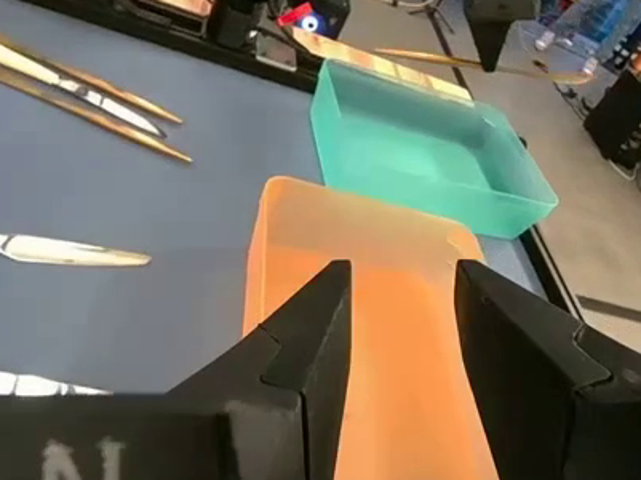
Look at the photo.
the orange bin near (413, 439) separation from fingertips: 28.1 cm.
